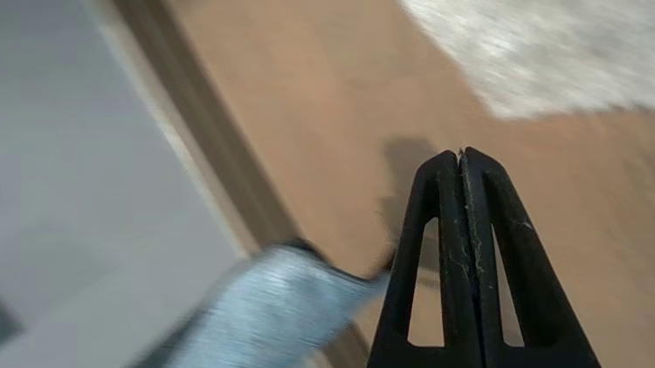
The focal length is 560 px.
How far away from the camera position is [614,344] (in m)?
0.382

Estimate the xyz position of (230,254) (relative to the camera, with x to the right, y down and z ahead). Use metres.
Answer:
(-0.114, 0.086, 0.709)

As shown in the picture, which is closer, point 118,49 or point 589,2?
point 589,2

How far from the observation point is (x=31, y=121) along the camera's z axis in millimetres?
614

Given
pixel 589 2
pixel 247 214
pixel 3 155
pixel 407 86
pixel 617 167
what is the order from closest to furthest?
pixel 589 2
pixel 617 167
pixel 407 86
pixel 3 155
pixel 247 214

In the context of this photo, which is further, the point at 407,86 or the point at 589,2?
the point at 407,86

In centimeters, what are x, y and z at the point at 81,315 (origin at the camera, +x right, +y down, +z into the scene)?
(-25.3, 13.8, 63.2)

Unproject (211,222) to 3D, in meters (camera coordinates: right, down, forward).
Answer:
(-0.134, 0.047, 0.696)

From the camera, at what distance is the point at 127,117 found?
655 mm

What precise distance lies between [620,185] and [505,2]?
12.4 cm

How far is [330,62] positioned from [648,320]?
317 mm

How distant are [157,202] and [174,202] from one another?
0.018 metres

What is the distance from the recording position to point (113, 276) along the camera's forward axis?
64.6 centimetres

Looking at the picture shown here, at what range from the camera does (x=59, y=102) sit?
62.7 cm

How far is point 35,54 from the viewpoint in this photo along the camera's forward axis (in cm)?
61.8

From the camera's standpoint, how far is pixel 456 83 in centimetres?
37.6

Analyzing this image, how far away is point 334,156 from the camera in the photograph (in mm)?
572

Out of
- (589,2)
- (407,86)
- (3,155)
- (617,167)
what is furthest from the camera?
(3,155)

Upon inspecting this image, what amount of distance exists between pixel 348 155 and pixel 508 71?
0.242 m

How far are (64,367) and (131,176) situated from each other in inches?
8.19

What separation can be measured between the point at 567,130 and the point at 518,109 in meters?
0.035

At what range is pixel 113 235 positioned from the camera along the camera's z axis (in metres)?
0.646
